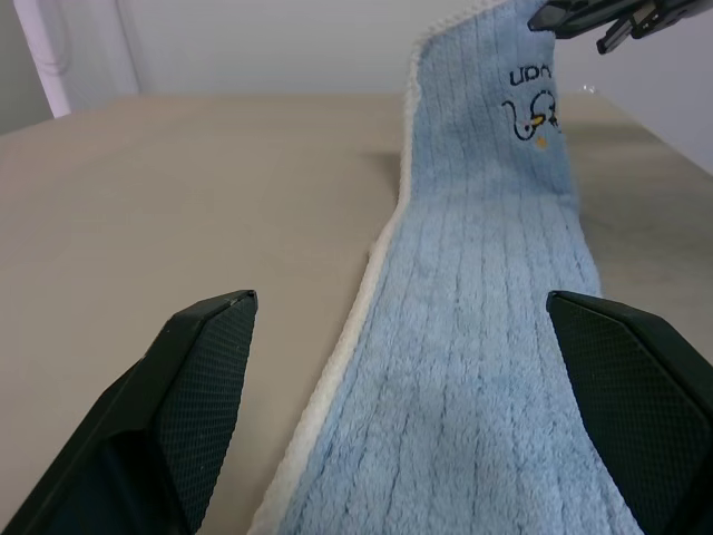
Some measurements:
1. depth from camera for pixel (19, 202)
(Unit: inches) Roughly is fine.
It's about 13 in away.
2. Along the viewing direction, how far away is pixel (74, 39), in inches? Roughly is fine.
Looks like 29 in.
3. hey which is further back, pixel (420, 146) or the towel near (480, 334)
Pixel (420, 146), it's more distant.
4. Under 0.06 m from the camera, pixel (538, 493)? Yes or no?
no
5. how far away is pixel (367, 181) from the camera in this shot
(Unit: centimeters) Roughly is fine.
34 cm from the camera.
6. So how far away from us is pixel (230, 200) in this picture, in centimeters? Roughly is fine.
Depth: 32 cm.
